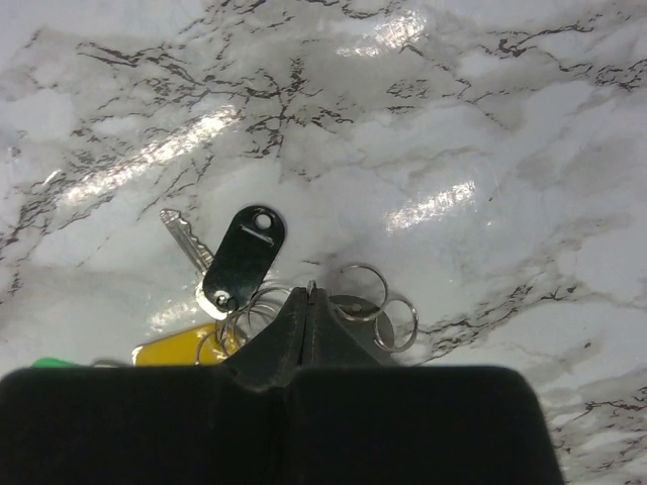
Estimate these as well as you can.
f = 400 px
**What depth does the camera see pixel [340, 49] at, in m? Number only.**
0.137

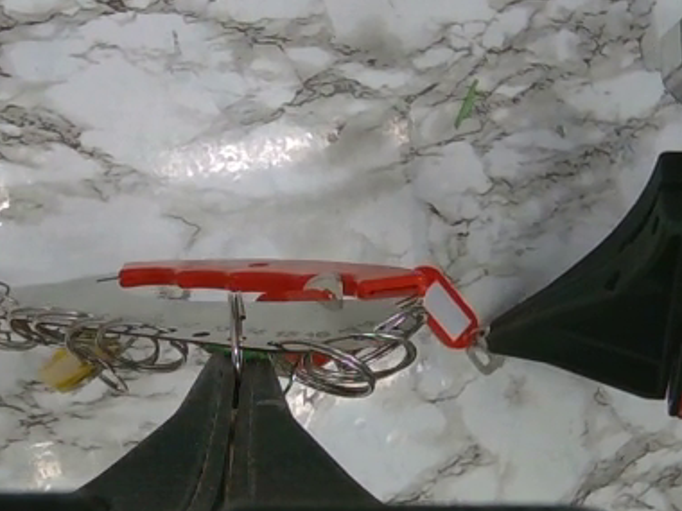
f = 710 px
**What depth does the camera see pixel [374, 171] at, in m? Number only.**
0.342

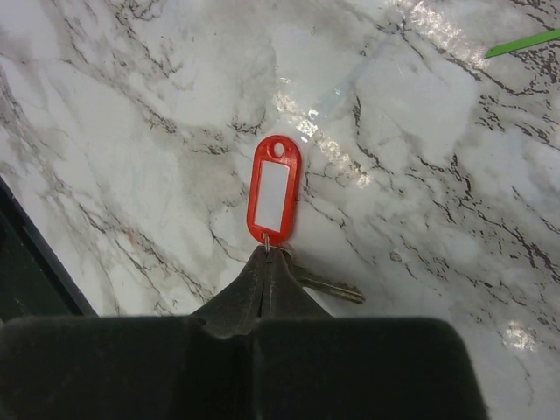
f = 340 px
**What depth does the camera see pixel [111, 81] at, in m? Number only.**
0.191

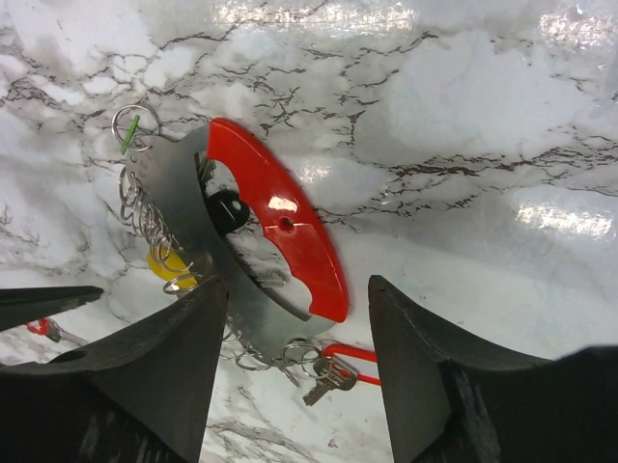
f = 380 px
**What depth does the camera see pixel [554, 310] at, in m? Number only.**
0.158

